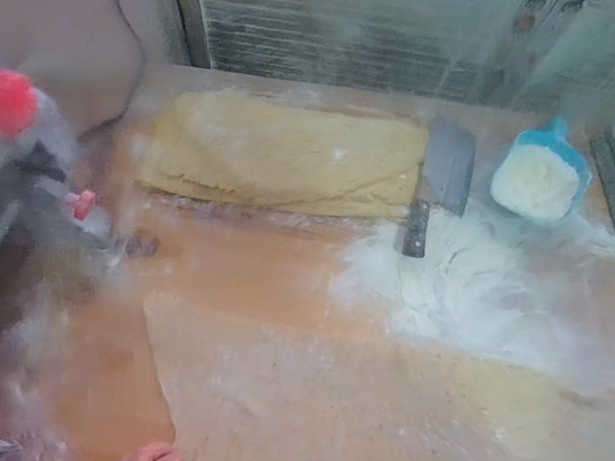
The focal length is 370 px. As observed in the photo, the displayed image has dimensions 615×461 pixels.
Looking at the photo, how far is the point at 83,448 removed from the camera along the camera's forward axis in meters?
0.423

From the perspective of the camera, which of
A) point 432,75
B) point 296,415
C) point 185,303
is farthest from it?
point 432,75

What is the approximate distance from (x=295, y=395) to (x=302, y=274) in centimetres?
15.8

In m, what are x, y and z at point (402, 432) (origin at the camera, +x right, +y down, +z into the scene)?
(0.114, 0.247, 0.458)

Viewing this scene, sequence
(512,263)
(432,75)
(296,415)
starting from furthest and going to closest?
(432,75), (512,263), (296,415)

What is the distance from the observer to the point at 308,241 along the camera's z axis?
1.801ft

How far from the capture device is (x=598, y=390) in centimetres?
50.9

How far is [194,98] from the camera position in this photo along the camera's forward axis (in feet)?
2.122

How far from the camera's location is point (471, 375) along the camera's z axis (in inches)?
19.70

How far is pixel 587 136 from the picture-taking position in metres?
0.705

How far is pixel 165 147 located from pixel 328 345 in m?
0.415

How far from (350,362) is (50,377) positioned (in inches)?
15.51

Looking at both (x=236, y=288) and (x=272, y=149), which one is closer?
(x=236, y=288)

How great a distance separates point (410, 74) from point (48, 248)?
761mm

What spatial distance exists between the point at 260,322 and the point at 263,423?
0.404 feet

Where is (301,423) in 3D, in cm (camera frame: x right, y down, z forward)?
(-0.9, 23.9, 45.3)

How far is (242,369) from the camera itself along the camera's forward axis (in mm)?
474

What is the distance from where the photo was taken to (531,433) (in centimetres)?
47.6

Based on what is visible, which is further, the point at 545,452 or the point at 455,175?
the point at 455,175

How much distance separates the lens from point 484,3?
662 millimetres

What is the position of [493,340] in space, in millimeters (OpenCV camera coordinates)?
(249, 149, 520)

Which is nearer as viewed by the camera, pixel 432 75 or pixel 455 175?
pixel 455 175

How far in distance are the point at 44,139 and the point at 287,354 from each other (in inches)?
14.63
